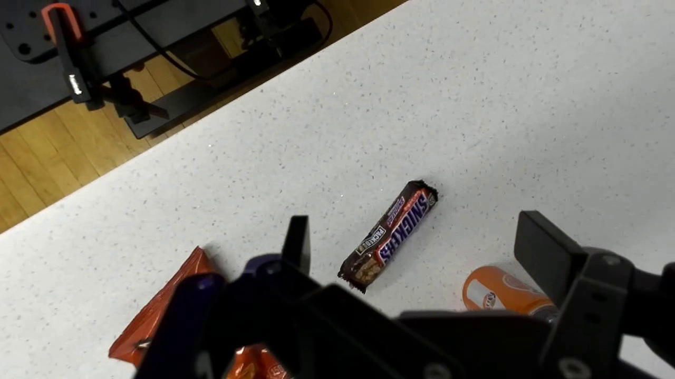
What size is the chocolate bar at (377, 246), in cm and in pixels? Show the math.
Physical span ≈ 12.1 cm
Endpoints: (349, 282), (428, 186)
Span in the image = √((428 − 349)² + (282 − 186)²) = 124 px
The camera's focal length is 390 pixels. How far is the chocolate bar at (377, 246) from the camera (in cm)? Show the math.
Distance = focal length × physical span ÷ span in the image = 390 × 12.1 ÷ 124 = 38.1 cm
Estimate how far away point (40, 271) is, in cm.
35.9
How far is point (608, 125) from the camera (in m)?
0.429
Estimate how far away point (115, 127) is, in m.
1.139
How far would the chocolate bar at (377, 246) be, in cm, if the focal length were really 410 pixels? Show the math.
Distance = focal length × physical span ÷ span in the image = 410 × 12.1 ÷ 124 = 40.0 cm
